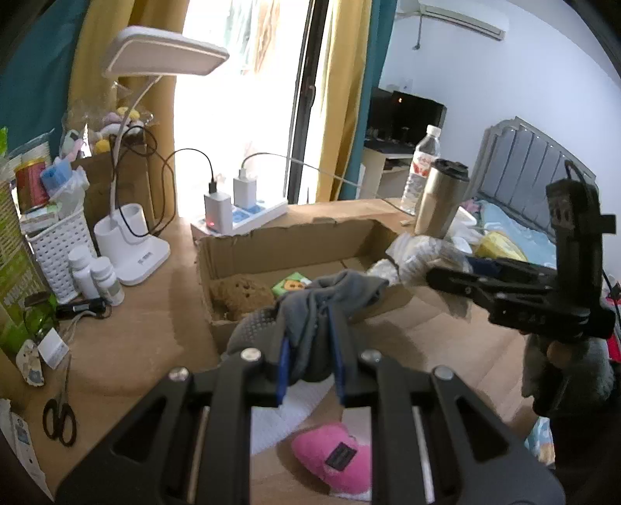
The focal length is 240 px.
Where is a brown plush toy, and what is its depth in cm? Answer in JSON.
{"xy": [242, 293], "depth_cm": 24.4}
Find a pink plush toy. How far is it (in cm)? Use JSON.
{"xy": [333, 455], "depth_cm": 12.8}
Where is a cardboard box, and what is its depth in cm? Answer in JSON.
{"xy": [313, 249], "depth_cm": 33.5}
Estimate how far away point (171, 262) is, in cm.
31.6
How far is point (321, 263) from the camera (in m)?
0.35
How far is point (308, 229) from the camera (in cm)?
31.5
